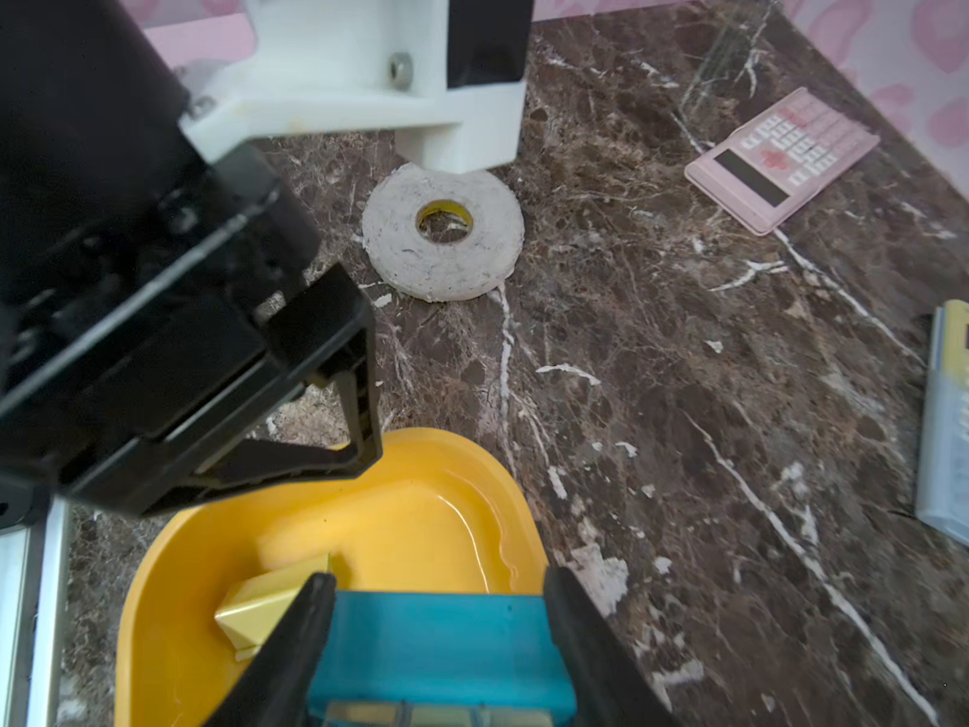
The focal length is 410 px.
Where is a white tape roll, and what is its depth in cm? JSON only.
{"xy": [436, 271], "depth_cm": 28.7}
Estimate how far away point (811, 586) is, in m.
0.225
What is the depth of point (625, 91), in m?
0.387
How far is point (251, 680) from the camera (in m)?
0.064
